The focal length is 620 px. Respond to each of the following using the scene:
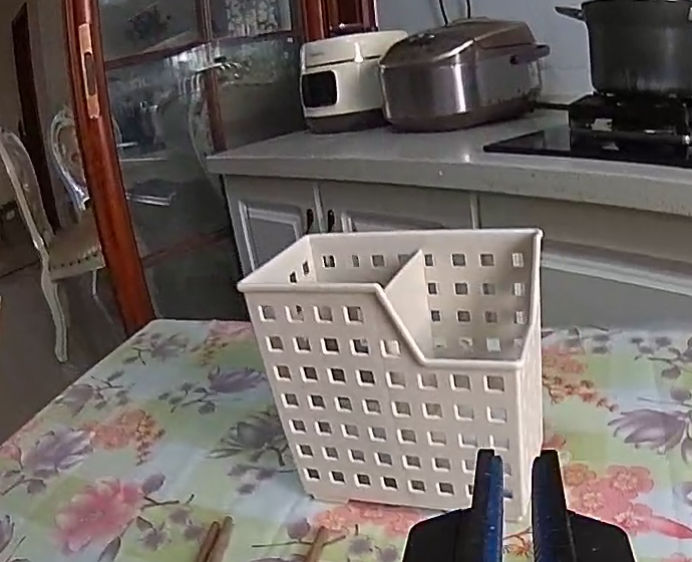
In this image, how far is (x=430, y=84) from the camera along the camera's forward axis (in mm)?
1144

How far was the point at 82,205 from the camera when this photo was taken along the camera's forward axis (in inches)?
129.68

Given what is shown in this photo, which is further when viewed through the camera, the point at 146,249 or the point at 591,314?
the point at 146,249

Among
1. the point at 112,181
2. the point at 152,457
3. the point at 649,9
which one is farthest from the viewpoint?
the point at 112,181

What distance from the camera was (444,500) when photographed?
1.102 feet

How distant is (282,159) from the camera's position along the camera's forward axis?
3.959ft

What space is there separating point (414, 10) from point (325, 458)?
1499 mm

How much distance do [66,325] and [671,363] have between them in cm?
271.0

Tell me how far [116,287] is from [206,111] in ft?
1.669

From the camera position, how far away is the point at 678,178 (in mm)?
626

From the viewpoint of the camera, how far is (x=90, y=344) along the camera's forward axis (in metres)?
2.738

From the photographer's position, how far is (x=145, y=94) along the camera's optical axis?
147.6cm

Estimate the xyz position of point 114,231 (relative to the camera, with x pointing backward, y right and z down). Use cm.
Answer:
(-143.3, -56.9, -12.3)

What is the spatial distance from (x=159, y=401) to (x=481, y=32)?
924mm

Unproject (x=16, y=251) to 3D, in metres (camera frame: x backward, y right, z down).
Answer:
(-4.916, -2.950, -0.294)

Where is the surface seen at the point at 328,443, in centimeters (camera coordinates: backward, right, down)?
(-35.2, -1.2, 9.3)

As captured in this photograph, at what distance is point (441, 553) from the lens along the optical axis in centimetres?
8.7

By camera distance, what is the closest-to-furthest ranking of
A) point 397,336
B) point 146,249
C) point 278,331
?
point 397,336, point 278,331, point 146,249

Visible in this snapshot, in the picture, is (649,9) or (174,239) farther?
(174,239)

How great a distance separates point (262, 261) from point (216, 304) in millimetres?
350

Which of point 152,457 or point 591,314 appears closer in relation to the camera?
point 152,457

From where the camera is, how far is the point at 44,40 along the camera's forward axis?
4.394 m

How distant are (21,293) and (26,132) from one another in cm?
210.1
